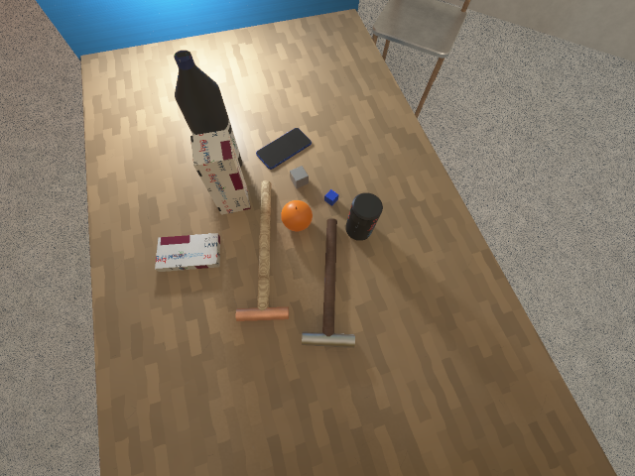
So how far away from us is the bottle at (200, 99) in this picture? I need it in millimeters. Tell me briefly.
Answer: The bottle at (200, 99) sits 586 mm from the camera.
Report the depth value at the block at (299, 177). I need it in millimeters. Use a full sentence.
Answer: From where the picture was taken, the block at (299, 177) is about 775 mm away.
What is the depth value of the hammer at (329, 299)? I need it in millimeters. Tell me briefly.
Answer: The depth at the hammer at (329, 299) is 670 mm.
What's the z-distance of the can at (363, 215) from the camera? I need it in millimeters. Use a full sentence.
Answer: In this image, the depth of the can at (363, 215) is roughly 643 mm.
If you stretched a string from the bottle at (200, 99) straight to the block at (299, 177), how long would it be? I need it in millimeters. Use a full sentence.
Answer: A string stretched from the bottle at (200, 99) to the block at (299, 177) would measure 280 mm.
